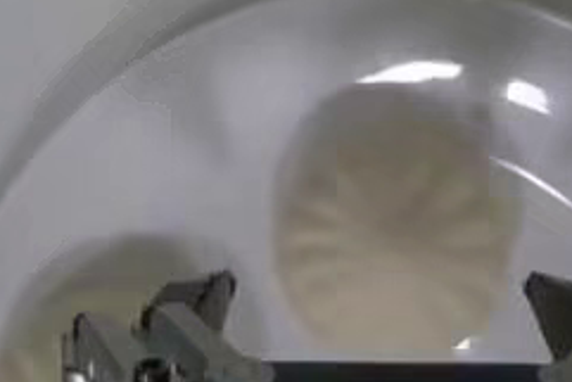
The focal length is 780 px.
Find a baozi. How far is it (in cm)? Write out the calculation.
Position in the image: (397, 224)
Opposite edges: (276, 218), (516, 218)
Size in the image = 516 − 276 = 240 px
Actual size ≈ 8.9 cm
Depth = focal length × actual size / size in the image = 780 × 8.9 / 240 = 28.9 cm
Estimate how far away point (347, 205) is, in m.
0.29
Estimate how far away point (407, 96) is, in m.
0.28
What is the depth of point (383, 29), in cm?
27.4
